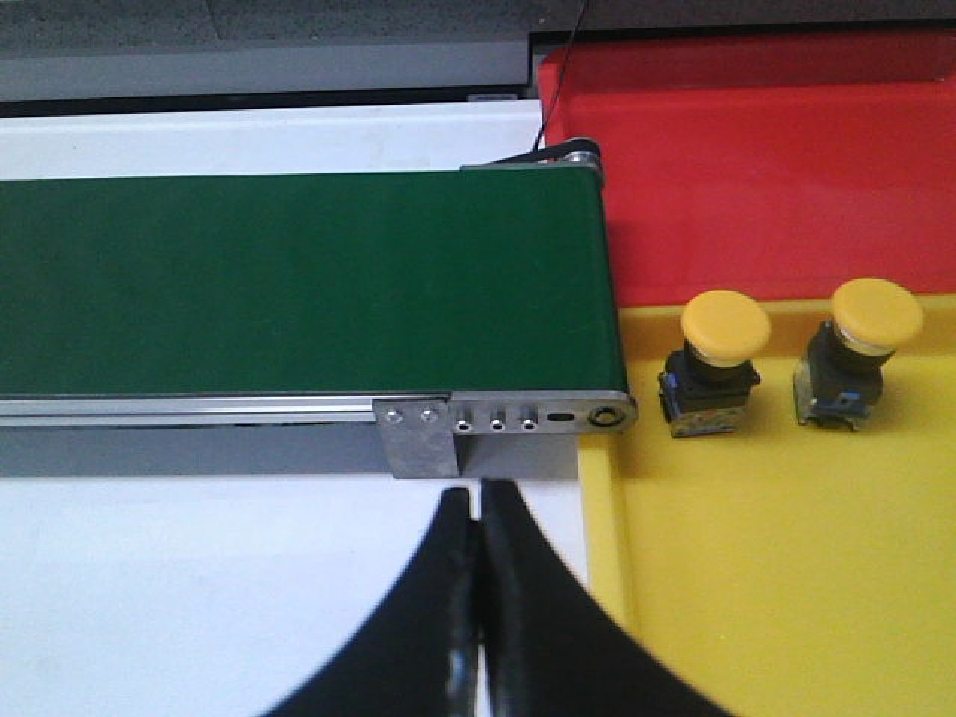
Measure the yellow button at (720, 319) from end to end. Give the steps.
Actual size ≈ 3.6 cm
Opposite edges: (700, 294), (751, 356)
Apparent size = √((751 − 700)² + (356 − 294)²) = 80 px
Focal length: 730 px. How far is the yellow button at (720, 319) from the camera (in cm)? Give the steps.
Distance = focal length × actual size ÷ apparent size = 730 × 3.6 ÷ 80 = 32.9 cm
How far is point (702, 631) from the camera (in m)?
0.316
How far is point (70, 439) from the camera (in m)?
0.393
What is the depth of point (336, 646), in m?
0.321
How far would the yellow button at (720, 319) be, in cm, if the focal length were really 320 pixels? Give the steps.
Distance = focal length × actual size ÷ apparent size = 320 × 3.6 ÷ 80 = 14.4 cm
